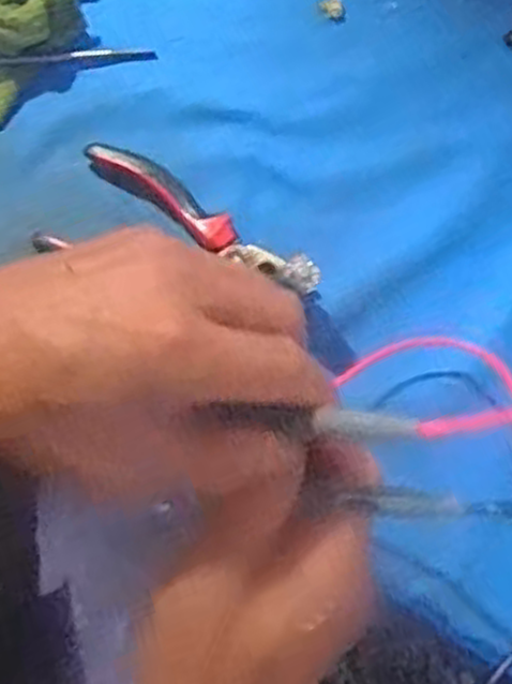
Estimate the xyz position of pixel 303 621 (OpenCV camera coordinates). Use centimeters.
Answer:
(1.7, 9.3, 31.6)

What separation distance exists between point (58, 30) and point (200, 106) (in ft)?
0.33

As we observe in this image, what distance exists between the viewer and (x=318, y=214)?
1.606ft

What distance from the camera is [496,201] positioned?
1.594ft

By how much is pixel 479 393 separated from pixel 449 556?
0.272ft

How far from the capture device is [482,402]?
0.47 metres

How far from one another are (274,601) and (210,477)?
0.157 feet

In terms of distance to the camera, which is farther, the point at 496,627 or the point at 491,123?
the point at 491,123

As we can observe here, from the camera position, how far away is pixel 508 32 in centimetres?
51.5

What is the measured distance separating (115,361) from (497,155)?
31.5 cm

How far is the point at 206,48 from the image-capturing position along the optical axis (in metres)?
0.51

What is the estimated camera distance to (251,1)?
519 mm

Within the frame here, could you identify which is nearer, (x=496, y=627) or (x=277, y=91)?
(x=496, y=627)

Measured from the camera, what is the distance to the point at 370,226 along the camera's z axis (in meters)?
0.48

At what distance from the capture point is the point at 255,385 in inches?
11.31

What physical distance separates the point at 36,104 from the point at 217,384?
0.30 m

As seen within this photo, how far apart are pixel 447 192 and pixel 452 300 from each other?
0.07m

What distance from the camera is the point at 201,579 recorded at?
1.056 feet

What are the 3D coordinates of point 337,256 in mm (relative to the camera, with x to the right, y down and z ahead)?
(48, -50, 484)

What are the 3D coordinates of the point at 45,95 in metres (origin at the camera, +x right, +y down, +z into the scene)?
(-0.132, -0.153, 0.506)
